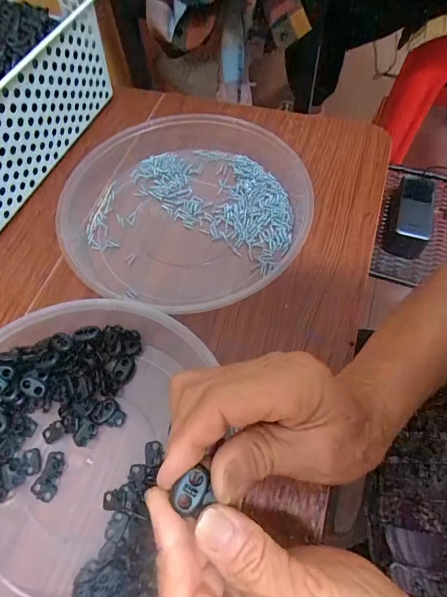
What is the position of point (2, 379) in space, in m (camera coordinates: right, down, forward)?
(-0.170, 0.062, 0.289)

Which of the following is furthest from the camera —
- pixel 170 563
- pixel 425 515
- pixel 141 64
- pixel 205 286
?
pixel 141 64

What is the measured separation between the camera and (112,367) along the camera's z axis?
0.31 metres

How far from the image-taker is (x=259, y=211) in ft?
1.25

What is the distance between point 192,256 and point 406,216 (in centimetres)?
37.7

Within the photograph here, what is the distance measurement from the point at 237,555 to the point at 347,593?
1.75 inches

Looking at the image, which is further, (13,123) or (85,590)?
(13,123)

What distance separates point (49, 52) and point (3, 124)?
0.295 ft

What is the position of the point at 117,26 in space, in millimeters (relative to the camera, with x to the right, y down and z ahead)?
(-226, -577, 805)

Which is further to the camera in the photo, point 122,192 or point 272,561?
point 122,192

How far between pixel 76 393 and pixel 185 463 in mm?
158

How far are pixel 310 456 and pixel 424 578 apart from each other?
7.08 inches

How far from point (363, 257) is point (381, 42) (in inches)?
30.44

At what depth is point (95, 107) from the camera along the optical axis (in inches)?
18.20

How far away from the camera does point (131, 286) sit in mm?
355

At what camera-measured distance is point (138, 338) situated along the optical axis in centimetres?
31.7

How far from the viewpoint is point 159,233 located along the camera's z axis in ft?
1.25

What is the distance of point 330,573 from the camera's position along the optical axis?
0.512 ft

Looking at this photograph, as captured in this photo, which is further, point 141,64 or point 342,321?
point 141,64

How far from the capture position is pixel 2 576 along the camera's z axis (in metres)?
0.25

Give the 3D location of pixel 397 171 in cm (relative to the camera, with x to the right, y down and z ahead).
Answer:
(30.6, -22.2, 66.9)

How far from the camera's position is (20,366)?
0.29 metres

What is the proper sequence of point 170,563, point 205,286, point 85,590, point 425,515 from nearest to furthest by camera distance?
point 170,563, point 85,590, point 425,515, point 205,286
